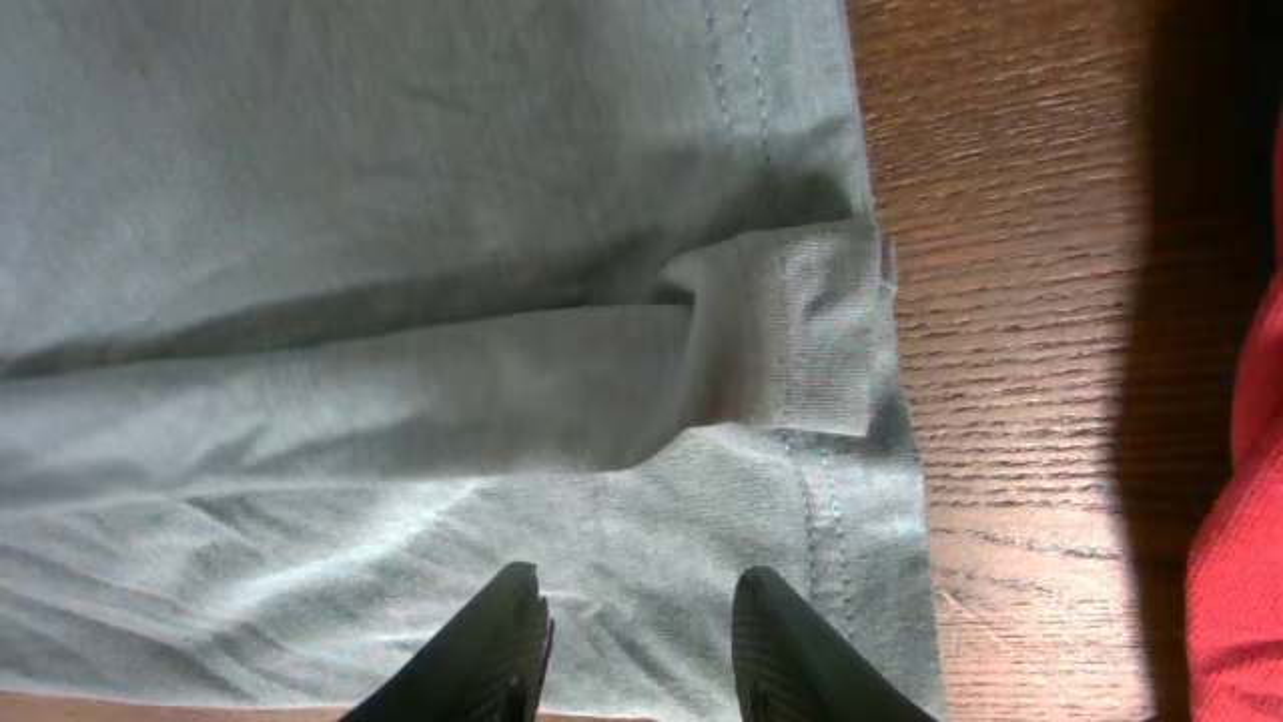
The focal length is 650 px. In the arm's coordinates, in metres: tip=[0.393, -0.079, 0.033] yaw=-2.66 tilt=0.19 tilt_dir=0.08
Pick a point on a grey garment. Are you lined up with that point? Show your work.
Grey garment: pixel (448, 273)
Spot straight below the gripper: (669, 469)
Gap right in the picture ≈ -0.045 m
Gap up in the picture ≈ 0.037 m
Picture right, in the arm's axes = (cos(yaw), sin(yaw)) = (cos(-2.66), sin(-2.66)) = (-0.886, -0.463)
Picture up, in the arm's axes = (-sin(yaw), cos(yaw)) = (0.463, -0.886)
Move = gap right × picture right + gap up × picture up = -0.045 × (-0.886, -0.463) + 0.037 × (0.463, -0.886) = (0.057, -0.012) m
Target = tip + move = (0.393, -0.079) + (0.057, -0.012) = (0.450, -0.091) m
Distance to move = √(0.057² + (-0.012)²) = 0.058 m
Lined up (within 0.02 m)? 0.058 ≥ 0.02, so no
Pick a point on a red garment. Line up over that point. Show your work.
Red garment: pixel (1235, 558)
Spot straight below the gripper: (669, 469)
Gap right in the picture ≈ 0.090 m
Gap up in the picture ≈ 0.003 m
Picture right, in the arm's axes = (cos(yaw), sin(yaw)) = (cos(-2.66), sin(-2.66)) = (-0.886, -0.463)
Picture up, in the arm's axes = (-sin(yaw), cos(yaw)) = (0.463, -0.886)
Move = gap right × picture right + gap up × picture up = 0.090 × (-0.886, -0.463) + 0.003 × (0.463, -0.886) = (-0.078, -0.044) m
Target = tip + move = (0.393, -0.079) + (-0.078, -0.044) = (0.315, -0.123) m
Distance to move = √((-0.078)² + (-0.044)²) = 0.090 m
Lined up before the move (within 0.02 m)? 0.090 ≥ 0.02, so no
